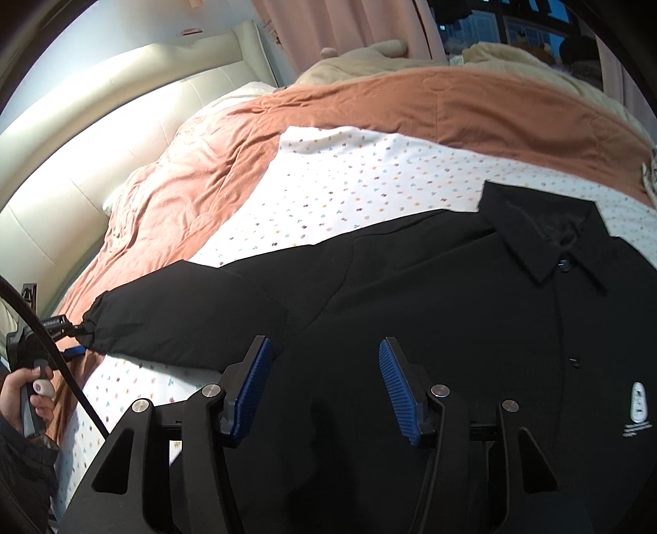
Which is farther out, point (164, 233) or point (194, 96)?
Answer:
Point (194, 96)
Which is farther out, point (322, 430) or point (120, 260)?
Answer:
Point (120, 260)
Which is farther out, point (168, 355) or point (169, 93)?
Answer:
Point (169, 93)
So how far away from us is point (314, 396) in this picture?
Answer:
About 22.3 cm
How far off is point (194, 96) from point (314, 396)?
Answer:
About 128.6 cm
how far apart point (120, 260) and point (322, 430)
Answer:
About 64.2 cm
